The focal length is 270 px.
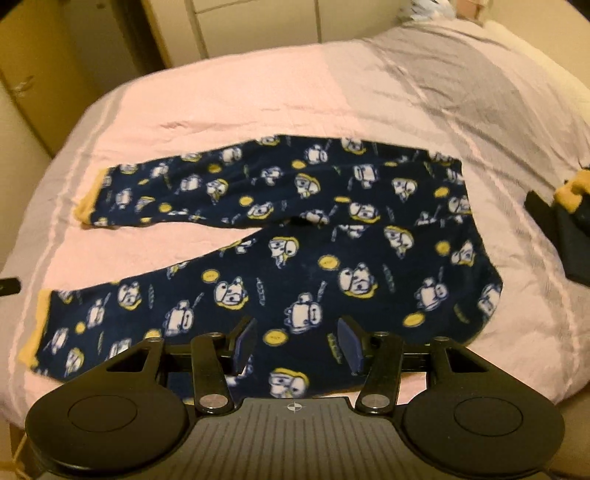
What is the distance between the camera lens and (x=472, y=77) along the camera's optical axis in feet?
1.957

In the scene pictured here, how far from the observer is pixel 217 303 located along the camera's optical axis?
0.424 m

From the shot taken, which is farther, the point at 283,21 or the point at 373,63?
the point at 283,21

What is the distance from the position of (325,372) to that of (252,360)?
102 millimetres

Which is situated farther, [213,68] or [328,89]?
[213,68]

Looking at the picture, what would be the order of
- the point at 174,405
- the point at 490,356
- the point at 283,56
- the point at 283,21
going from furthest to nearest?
the point at 283,21 > the point at 283,56 > the point at 490,356 > the point at 174,405

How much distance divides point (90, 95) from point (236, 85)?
1.767 metres

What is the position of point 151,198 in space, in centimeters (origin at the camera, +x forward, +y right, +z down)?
(59.1, -34.3, -14.0)

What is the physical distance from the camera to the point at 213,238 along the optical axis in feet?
1.683

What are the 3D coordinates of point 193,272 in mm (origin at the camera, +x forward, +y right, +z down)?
(456, -173, 28)

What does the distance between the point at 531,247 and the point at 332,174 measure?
45.8 centimetres

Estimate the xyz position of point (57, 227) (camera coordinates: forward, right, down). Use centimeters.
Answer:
(59.9, -71.0, -8.7)

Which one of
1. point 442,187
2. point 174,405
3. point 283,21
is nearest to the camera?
point 174,405

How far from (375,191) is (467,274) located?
0.238 metres

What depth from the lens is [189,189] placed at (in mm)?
587

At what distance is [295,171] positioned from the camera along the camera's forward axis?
566 millimetres

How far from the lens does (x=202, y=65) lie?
3.226ft

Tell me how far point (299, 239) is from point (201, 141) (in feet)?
1.457

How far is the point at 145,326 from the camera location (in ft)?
1.328

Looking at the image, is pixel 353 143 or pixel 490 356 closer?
pixel 490 356

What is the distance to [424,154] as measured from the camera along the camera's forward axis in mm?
536

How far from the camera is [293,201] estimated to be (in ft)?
1.715

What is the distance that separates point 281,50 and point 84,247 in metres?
1.097
